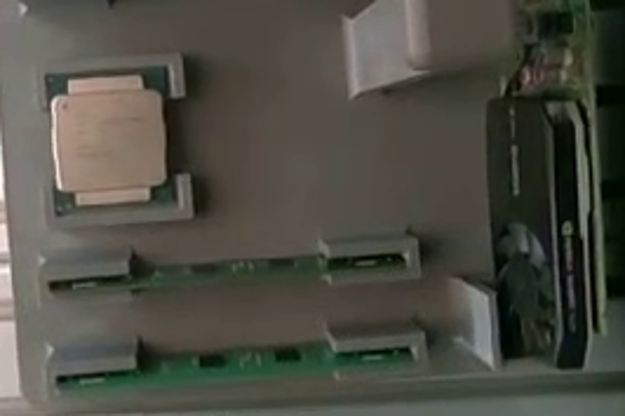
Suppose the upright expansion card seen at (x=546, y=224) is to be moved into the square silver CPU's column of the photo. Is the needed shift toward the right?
no
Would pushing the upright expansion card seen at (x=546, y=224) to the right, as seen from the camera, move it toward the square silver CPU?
no
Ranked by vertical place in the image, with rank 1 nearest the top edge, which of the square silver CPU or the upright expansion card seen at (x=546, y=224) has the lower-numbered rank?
the square silver CPU
